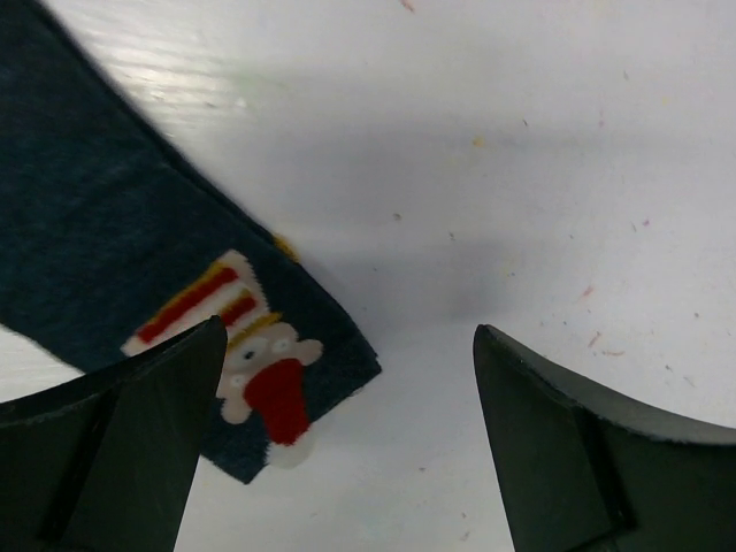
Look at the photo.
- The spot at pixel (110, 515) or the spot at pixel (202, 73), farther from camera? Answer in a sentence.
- Checking the spot at pixel (110, 515) against the spot at pixel (202, 73), the farther from the camera turns out to be the spot at pixel (202, 73).
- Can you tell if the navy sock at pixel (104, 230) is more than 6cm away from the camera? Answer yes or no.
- Yes.
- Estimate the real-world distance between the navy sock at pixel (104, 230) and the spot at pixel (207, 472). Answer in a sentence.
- Going straight from the navy sock at pixel (104, 230) to the spot at pixel (207, 472) covers 11.1cm.
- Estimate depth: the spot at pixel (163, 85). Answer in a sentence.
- In this image, the depth of the spot at pixel (163, 85) is roughly 14.7cm.
